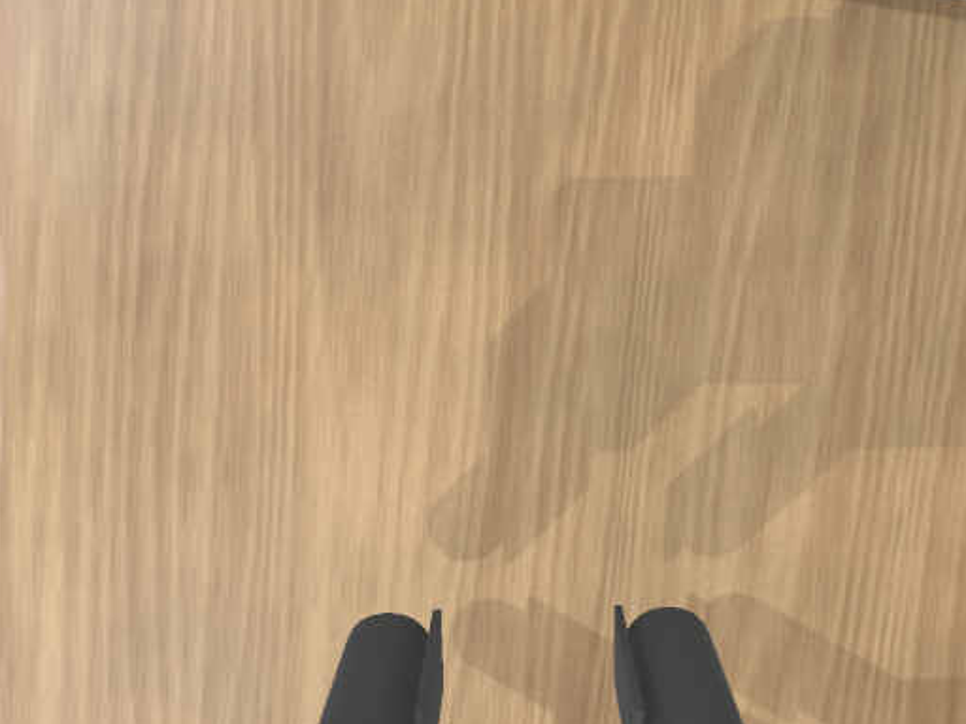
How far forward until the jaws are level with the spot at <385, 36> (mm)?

roughly 29 mm

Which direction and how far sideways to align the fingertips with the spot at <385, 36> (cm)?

left 2.2 cm

